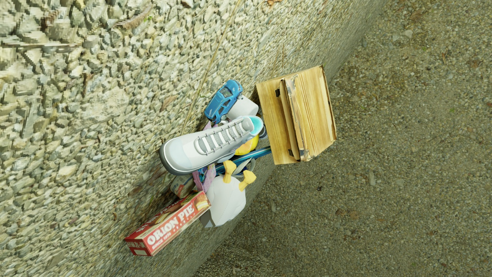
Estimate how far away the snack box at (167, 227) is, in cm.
101.8
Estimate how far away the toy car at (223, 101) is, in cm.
86.8
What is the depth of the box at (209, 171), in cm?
102.7
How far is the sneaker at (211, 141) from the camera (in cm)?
82.0
